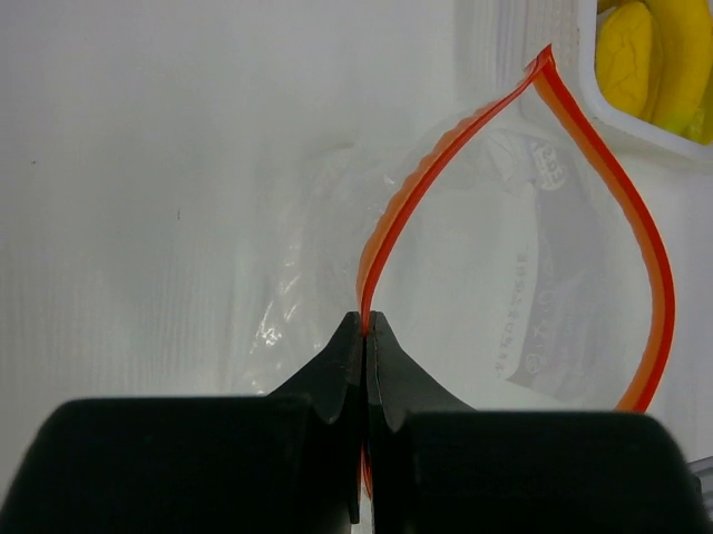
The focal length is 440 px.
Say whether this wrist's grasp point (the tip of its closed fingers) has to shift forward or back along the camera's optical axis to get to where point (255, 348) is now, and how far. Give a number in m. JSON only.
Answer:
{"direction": "forward", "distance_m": 0.164}

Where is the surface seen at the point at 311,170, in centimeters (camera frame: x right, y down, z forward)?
(-3.9, -7.4, 33.2)

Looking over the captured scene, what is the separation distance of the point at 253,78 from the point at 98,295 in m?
0.183

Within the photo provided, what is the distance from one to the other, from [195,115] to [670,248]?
0.540 m

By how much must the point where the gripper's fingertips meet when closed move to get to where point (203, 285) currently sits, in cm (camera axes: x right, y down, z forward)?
(-11.0, -0.7, 15.0)

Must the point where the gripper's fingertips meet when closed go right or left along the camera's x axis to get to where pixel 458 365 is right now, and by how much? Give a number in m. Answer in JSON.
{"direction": "right", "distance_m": 0.085}

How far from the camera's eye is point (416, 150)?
37.1 cm

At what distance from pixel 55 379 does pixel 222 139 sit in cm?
18.7

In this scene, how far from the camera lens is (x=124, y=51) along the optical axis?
0.280 m

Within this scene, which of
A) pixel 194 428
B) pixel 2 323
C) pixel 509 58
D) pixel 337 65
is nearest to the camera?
pixel 194 428

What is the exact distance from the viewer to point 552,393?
1.442 ft

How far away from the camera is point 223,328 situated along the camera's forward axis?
0.304m

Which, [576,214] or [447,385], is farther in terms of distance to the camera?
[576,214]

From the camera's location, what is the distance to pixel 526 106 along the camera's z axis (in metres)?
0.423

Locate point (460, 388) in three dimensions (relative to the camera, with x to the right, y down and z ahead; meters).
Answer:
(0.088, 0.109, 0.390)

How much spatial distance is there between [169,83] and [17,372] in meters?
0.204

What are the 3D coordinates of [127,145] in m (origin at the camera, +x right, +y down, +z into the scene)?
(-0.153, -0.080, 0.280)

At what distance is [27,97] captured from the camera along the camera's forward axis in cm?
25.9

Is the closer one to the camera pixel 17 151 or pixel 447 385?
pixel 17 151

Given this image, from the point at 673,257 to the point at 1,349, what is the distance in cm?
64.8

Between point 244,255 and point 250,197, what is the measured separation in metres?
0.042

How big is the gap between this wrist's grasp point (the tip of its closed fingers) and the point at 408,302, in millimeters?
222

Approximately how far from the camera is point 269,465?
31 mm

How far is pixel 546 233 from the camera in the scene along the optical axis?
43.8 centimetres

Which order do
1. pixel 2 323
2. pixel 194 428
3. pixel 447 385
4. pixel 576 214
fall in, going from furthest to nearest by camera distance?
pixel 576 214 → pixel 447 385 → pixel 2 323 → pixel 194 428

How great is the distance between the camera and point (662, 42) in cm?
44.0
